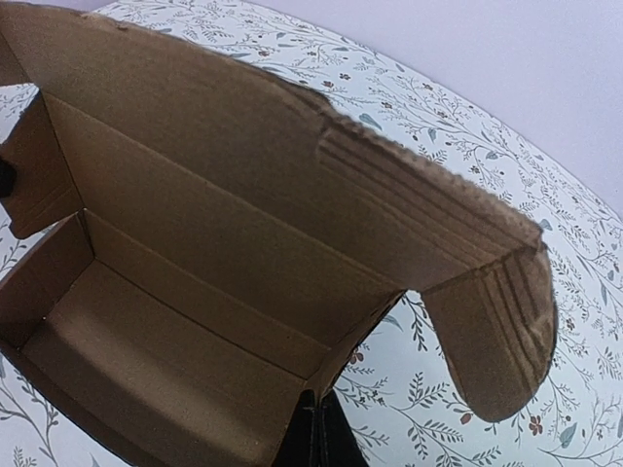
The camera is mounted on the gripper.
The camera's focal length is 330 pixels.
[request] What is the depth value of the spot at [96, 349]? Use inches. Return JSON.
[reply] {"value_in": 6.6}
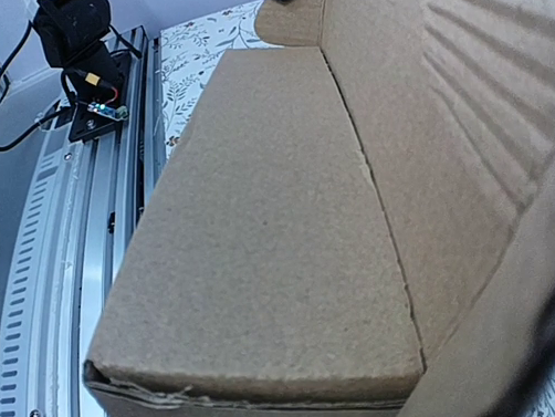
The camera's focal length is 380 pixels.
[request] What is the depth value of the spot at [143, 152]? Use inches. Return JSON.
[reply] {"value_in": 14.1}
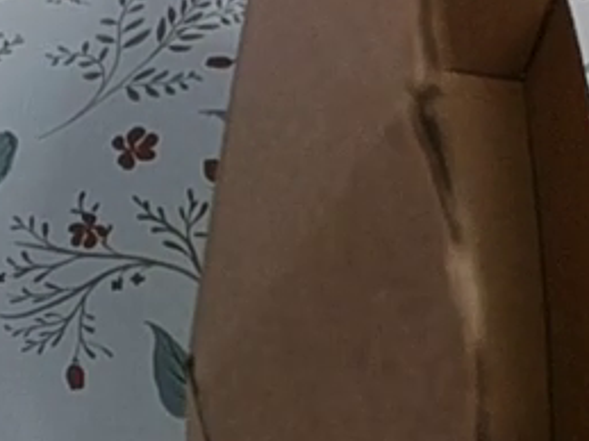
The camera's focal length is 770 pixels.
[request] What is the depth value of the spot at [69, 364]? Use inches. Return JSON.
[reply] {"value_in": 8.7}
